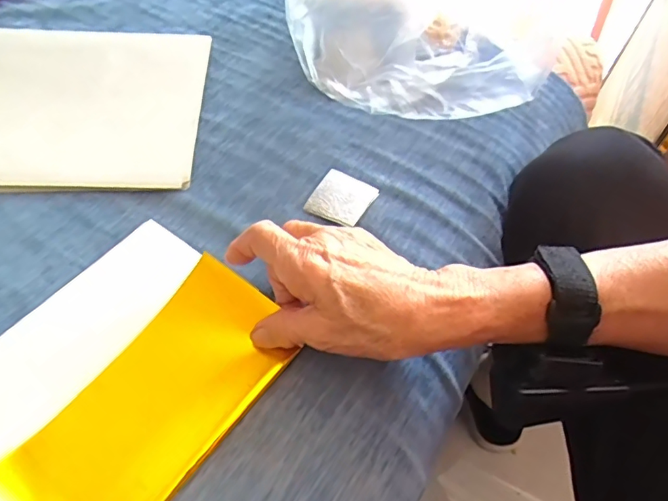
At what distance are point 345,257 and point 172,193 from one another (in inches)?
7.04

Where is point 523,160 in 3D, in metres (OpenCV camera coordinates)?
(0.160, -0.076, 0.428)

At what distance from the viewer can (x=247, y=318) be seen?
0.318 metres

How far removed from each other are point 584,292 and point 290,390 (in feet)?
0.572

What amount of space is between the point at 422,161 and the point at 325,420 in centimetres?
21.9

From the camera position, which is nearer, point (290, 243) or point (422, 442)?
point (290, 243)

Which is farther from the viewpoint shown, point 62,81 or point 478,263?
point 62,81

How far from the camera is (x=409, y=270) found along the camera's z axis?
29.0 cm

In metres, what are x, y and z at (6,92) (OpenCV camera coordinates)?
(-0.280, -0.136, 0.434)

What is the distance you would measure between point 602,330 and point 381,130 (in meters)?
0.237

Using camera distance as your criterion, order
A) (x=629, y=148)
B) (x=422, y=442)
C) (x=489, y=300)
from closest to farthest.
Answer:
(x=489, y=300) → (x=422, y=442) → (x=629, y=148)

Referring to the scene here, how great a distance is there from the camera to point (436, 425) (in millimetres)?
327

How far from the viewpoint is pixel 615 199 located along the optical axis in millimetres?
342

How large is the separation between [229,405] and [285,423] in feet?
0.144

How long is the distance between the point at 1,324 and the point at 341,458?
0.760ft

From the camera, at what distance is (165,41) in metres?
0.496

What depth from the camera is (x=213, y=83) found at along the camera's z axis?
0.466 m

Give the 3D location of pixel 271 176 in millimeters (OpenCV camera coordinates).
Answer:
(-49, -59, 404)

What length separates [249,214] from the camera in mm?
383

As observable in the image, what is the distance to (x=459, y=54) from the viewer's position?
0.466 metres

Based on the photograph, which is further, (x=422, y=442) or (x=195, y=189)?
(x=195, y=189)

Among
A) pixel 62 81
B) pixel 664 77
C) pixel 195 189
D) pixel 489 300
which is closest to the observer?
pixel 489 300

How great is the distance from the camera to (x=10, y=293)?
338mm
